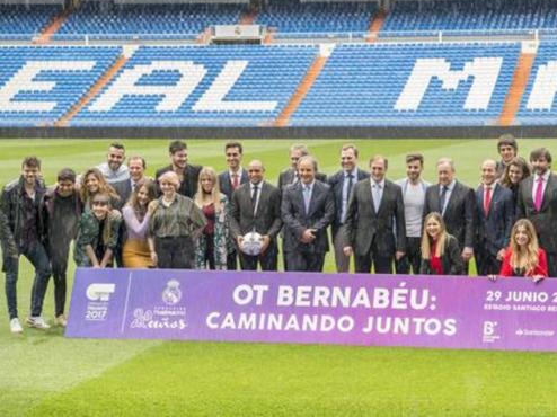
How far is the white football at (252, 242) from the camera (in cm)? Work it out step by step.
Opposite edges: (251, 231), (251, 255)
Real size: about 26.7 cm
Apparent size = 255 - 231 = 24 px
Focal length: about 1150 px
Distance = focal length * real size / apparent size = 1150 * 26.7 / 24 = 1279.4 cm
